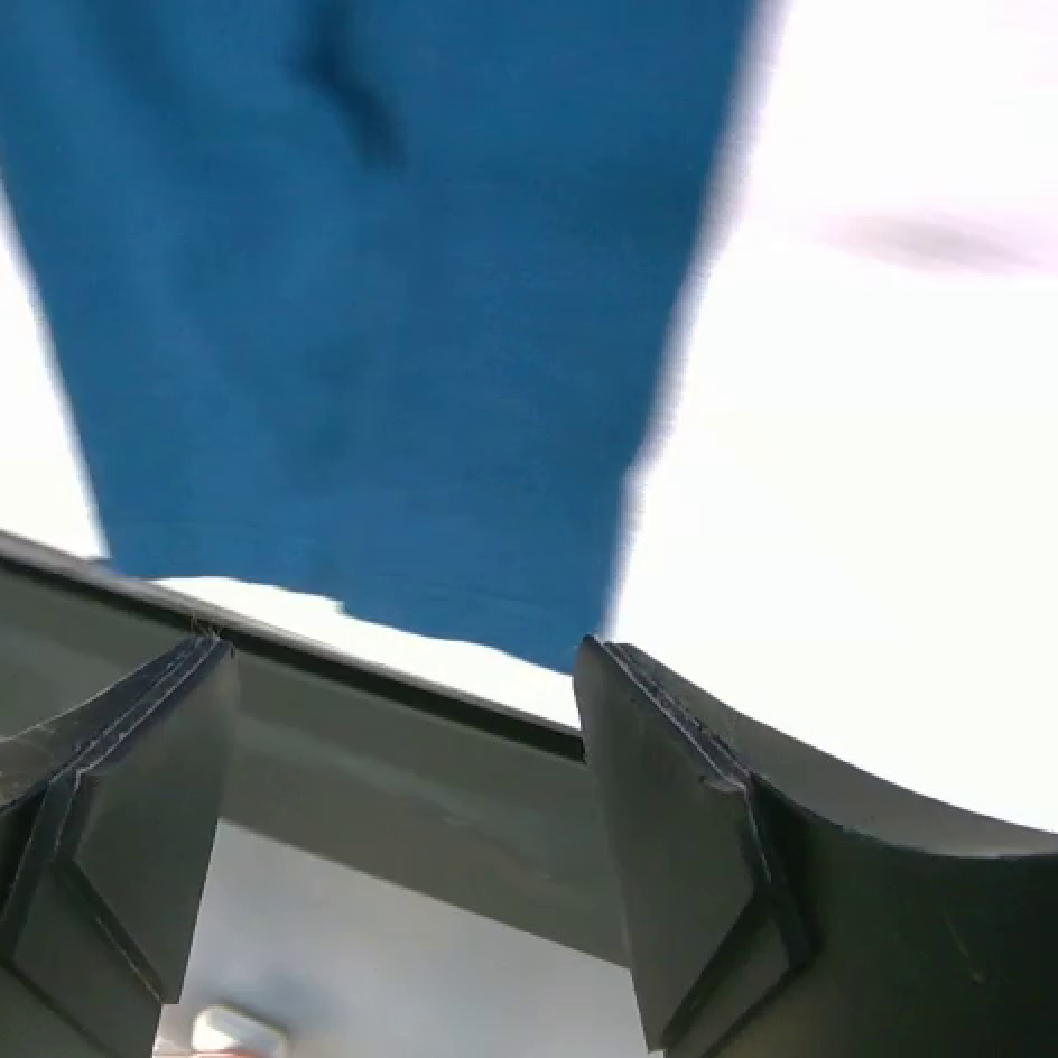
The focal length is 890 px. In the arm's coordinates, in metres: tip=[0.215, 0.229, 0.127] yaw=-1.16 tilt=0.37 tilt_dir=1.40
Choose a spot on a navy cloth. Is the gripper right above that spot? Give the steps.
Navy cloth: at (359, 247)
Spot straight below the gripper: (535, 342)
Error right in the image: about -0.050 m
Error up in the image: about 0.021 m
Image right, in the arm's axes = (cos(yaw), sin(yaw)) = (cos(-1.16), sin(-1.16)) = (0.399, -0.917)
Image up, in the arm's axes = (-sin(yaw), cos(yaw)) = (0.917, 0.399)
Move = error right * image right + error up * image up = -0.050 * (0.399, -0.917) + 0.021 * (0.917, 0.399) = (-0.001, 0.054) m
New position = tip + move = (0.215, 0.229) + (-0.001, 0.054) = (0.214, 0.283) m
Distance to move = sqrt((-0.001)^2 + 0.054^2) = 0.054 m
Lined up (within 0.02 m)? 0.054 >= 0.02, so no
